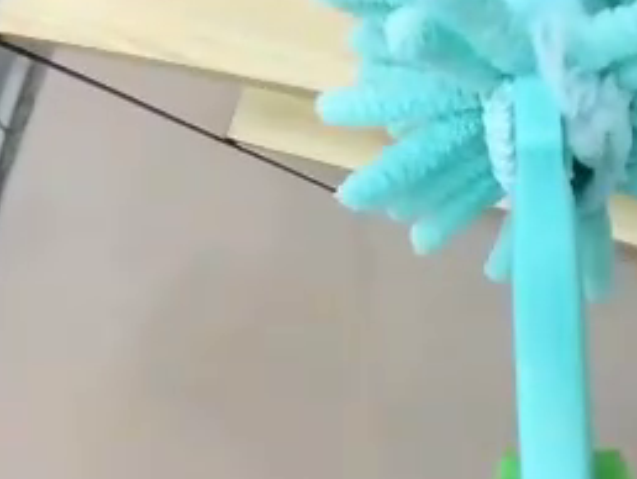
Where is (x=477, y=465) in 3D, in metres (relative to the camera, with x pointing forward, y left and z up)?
(0.554, -0.100, -0.144)

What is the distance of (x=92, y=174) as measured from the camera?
783 millimetres

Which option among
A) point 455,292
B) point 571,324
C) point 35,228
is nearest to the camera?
point 571,324

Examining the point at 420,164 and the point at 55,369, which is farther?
the point at 55,369

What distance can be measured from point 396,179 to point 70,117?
70.3cm

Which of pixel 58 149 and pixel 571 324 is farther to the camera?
pixel 58 149

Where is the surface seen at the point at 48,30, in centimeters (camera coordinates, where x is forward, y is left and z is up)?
(33.6, 10.7, 8.1)

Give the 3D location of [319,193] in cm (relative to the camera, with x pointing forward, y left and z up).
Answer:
(65.2, 0.0, 3.3)

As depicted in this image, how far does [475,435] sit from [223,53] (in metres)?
0.36

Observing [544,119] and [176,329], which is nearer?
[544,119]

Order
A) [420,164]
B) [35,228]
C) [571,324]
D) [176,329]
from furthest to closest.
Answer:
[35,228] → [176,329] → [420,164] → [571,324]

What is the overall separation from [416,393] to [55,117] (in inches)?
17.71

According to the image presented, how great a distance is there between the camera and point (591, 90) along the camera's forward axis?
0.14m

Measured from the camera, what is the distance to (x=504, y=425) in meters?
0.55

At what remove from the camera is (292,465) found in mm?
625

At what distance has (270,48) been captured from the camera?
27.2cm

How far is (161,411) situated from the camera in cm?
69.6

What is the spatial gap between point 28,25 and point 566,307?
28.6 cm

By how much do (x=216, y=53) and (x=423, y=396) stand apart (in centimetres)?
35.5

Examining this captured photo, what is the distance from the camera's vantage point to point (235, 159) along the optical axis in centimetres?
69.9

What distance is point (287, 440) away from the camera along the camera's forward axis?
0.63m

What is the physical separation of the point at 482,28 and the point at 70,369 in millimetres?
686

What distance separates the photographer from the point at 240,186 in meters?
0.69
